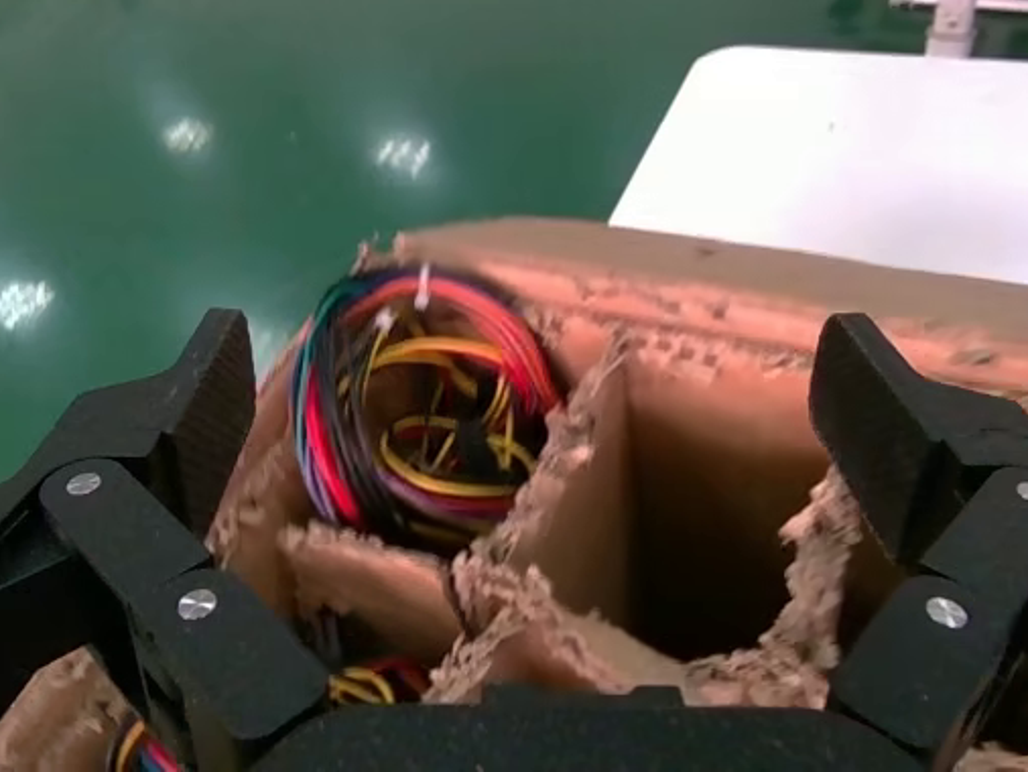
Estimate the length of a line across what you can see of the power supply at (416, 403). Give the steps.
True size ≈ 9.4 cm
Edge pixels: (361, 532), (472, 274)
Size in the image = √((472 - 361)² + (532 - 274)²) = 281 px
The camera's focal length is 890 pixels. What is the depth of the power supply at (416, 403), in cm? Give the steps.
Depth = focal length × true size / size in the image = 890 × 9.4 / 281 = 29.8 cm
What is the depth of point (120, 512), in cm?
10.0
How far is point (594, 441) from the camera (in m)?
0.278
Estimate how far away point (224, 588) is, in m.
0.089
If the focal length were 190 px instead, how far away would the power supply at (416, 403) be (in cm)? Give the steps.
Depth = focal length × true size / size in the image = 190 × 9.4 / 281 = 6.4 cm
